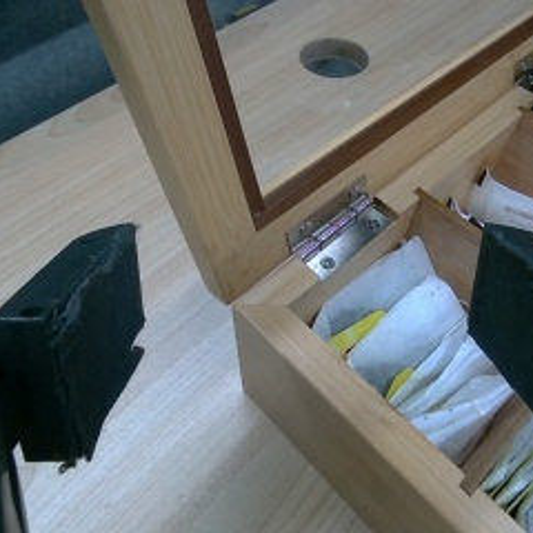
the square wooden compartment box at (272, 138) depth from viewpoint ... 29.9 centimetres
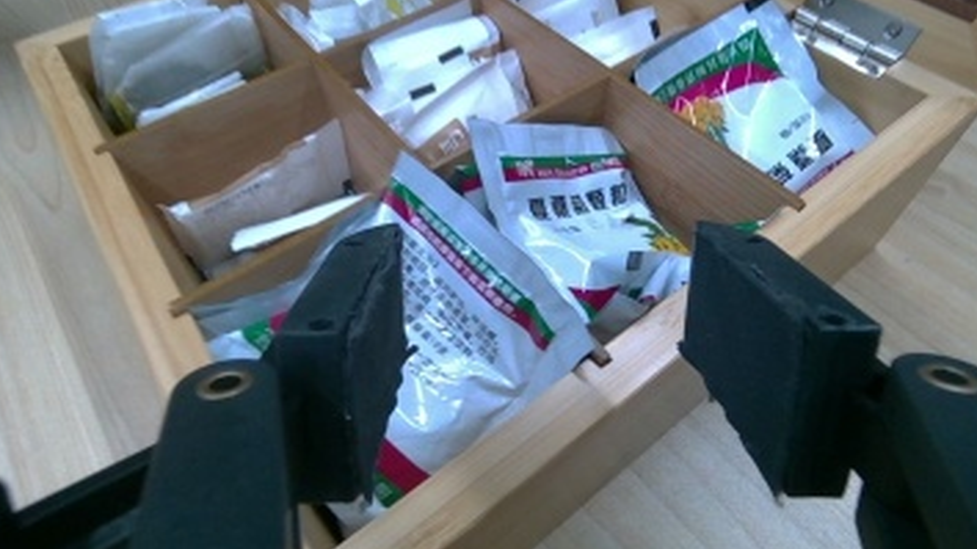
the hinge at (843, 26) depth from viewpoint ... 20.3 centimetres
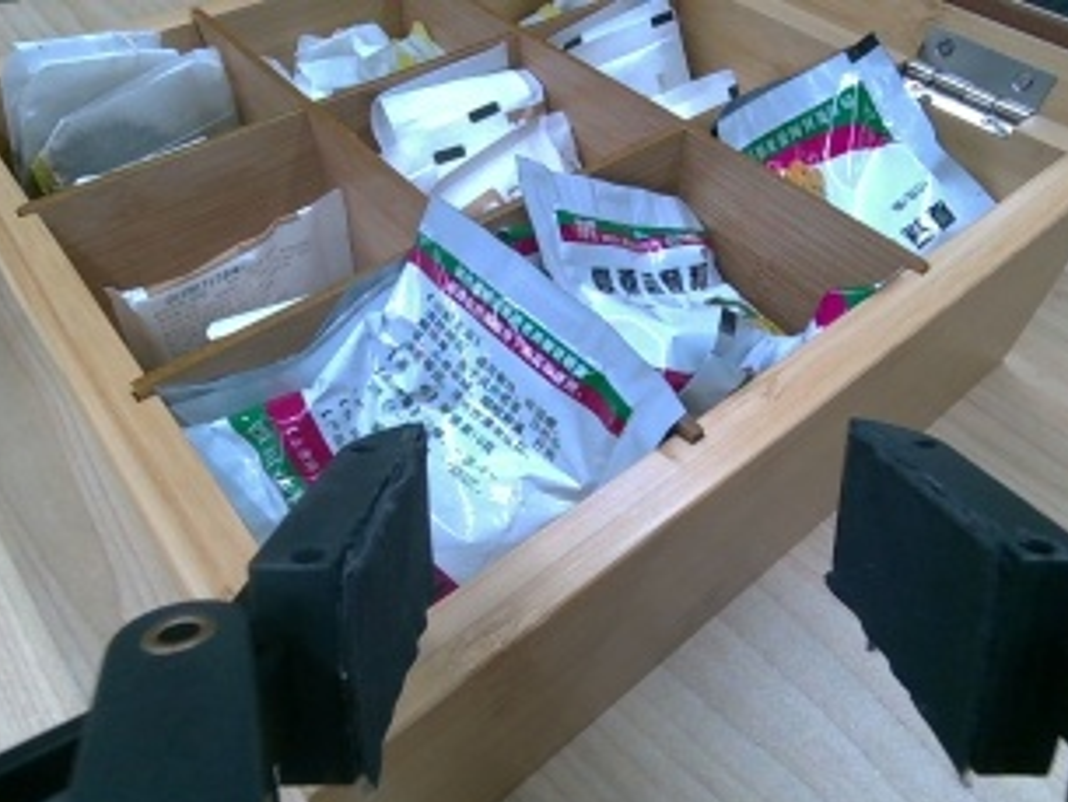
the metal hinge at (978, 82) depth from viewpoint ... 20.9 centimetres
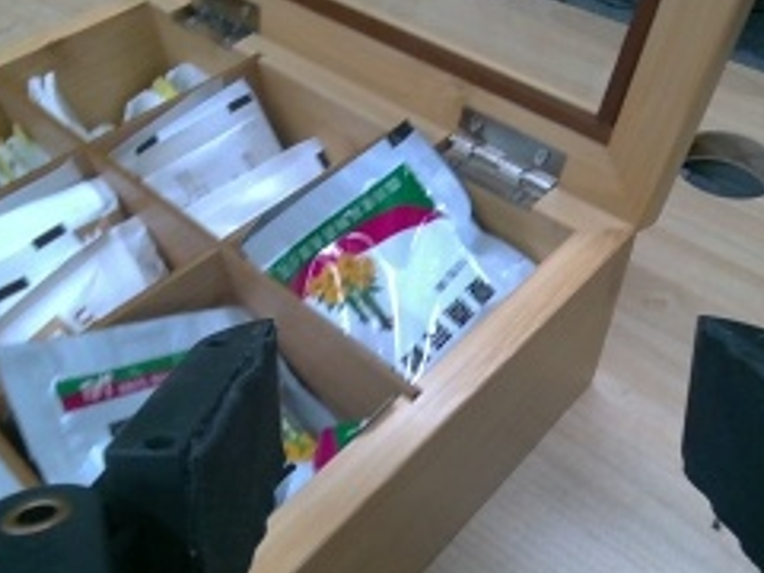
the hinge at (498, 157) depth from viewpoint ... 21.0 centimetres
